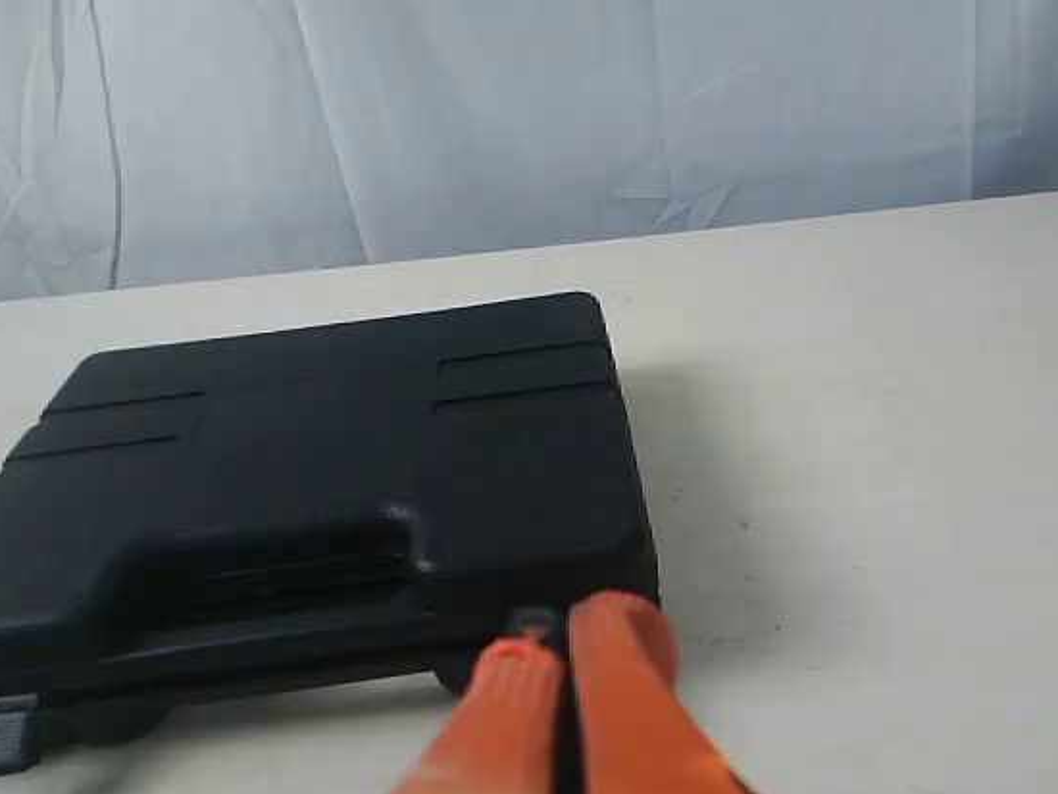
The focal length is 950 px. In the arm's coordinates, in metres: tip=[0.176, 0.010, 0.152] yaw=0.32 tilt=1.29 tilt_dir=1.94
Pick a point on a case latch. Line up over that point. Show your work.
Case latch: at (0, 733)
Where the gripper would land: below the image
Gap right in the image ≈ -0.217 m
Gap up in the image ≈ 0.123 m
Image right, in the arm's axes = (cos(yaw), sin(yaw)) = (cos(0.32), sin(0.32)) = (0.949, 0.315)
Image up, in the arm's axes = (-sin(yaw), cos(yaw)) = (-0.315, 0.949)
Move = gap right * image right + gap up * image up = -0.217 * (0.949, 0.315) + 0.123 * (-0.315, 0.949) = (-0.245, 0.048) m
Target = tip + move = (0.176, 0.010) + (-0.245, 0.048) = (-0.069, 0.058) m
Length of the move = sqrt((-0.245)^2 + 0.048^2) = 0.250 m
Lined up before moving (within 0.02 m)? 0.250 >= 0.02, so no
